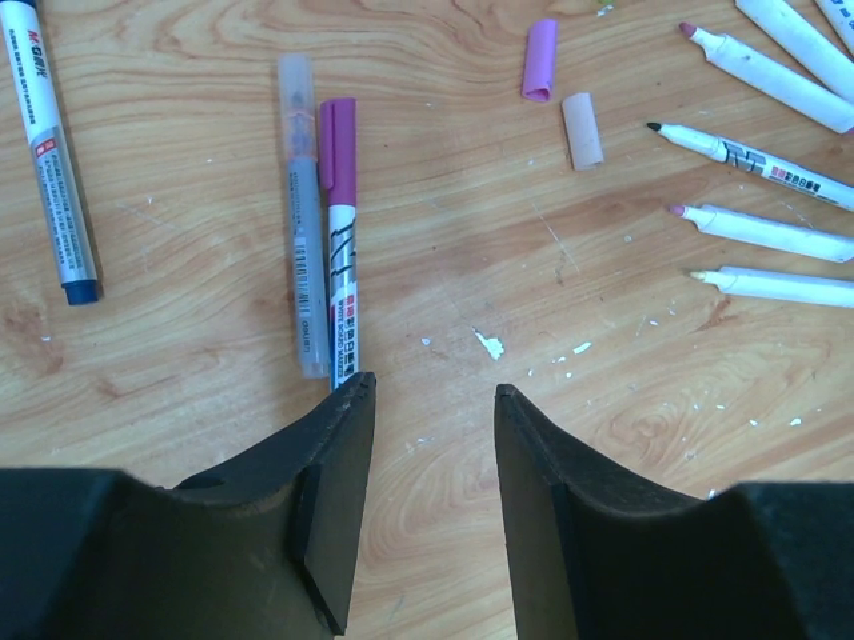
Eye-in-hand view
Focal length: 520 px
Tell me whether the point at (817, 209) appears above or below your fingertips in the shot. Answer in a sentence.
In the shot, the point at (817, 209) is above the fingertips.
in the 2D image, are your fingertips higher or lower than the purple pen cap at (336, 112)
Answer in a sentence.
The fingertips are lower in the 2D image.
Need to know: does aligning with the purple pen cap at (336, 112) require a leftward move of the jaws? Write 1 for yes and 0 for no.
1
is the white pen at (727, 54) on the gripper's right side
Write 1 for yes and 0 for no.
1
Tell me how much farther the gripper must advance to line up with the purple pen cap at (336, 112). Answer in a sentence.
The along-axis distance from the fingertips to the purple pen cap at (336, 112) works out to 101mm.
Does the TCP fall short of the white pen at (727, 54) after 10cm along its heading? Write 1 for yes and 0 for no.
1
